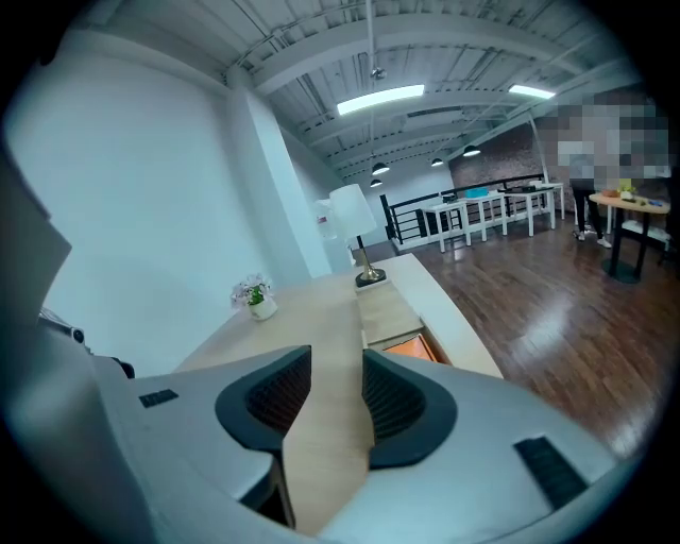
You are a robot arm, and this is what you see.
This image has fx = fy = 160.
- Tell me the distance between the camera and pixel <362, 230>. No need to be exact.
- 0.5 metres
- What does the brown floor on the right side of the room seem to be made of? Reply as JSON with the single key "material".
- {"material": "wood"}
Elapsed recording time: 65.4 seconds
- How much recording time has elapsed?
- 65.4 seconds
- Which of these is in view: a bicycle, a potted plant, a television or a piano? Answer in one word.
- Plant
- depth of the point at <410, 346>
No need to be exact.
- 0.2 metres
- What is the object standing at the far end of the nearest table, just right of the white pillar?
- It is a table lamp with a white shade.
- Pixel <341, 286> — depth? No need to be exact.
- 0.7 metres
